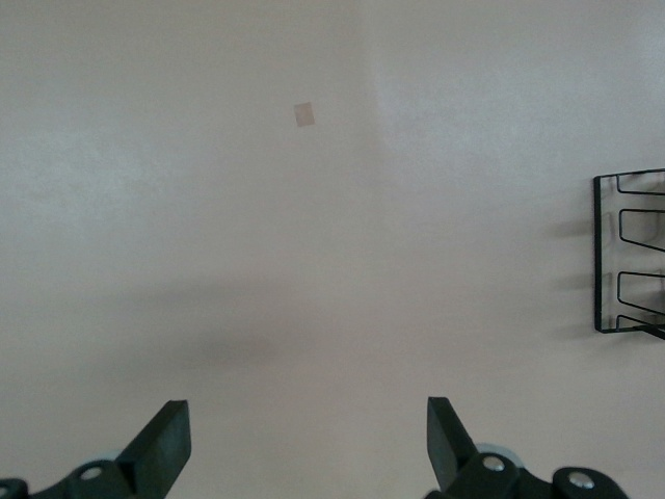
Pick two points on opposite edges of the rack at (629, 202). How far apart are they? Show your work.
True size: about 23.0 cm
Edge pixels: (629, 172), (629, 331)
Size in pixels = 331 - 172 = 159 px
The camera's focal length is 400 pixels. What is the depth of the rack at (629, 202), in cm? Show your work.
Distance from the camera = focal length * true size / size in pixels = 400 * 23.0 / 159 = 57.9 cm
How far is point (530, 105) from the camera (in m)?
0.55
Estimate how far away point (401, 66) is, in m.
0.54
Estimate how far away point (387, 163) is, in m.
0.56
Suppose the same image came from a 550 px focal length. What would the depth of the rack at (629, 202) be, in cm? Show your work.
Distance from the camera = focal length * true size / size in pixels = 550 * 23.0 / 159 = 79.6 cm
